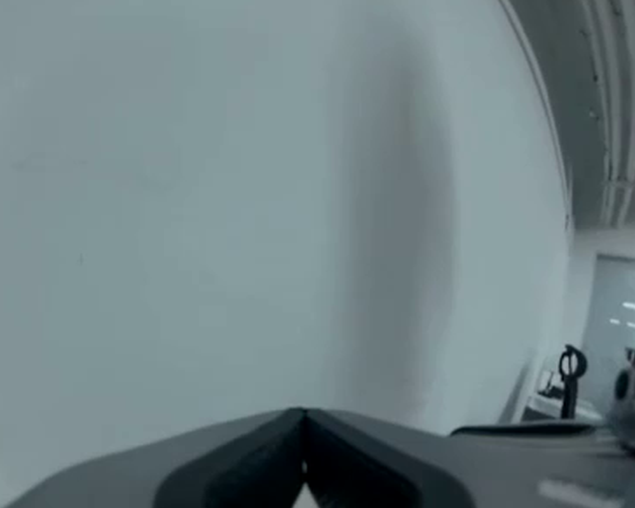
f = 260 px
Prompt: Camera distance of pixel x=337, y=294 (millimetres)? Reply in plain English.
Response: The depth of pixel x=337, y=294 is 248 millimetres.

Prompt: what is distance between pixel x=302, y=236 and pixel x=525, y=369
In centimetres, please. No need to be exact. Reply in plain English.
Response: Pixel x=525, y=369 lies at a distance from pixel x=302, y=236 of about 151 centimetres.

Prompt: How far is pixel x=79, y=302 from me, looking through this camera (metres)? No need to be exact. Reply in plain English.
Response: In camera coordinates, pixel x=79, y=302 has a depth of 0.12 metres.

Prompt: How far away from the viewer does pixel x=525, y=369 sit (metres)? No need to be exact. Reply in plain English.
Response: The camera sees pixel x=525, y=369 at a depth of 1.09 metres.

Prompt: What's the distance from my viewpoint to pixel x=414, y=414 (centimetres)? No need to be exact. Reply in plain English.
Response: In camera coordinates, pixel x=414, y=414 has a depth of 40 centimetres.

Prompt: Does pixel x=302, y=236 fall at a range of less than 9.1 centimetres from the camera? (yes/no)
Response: No

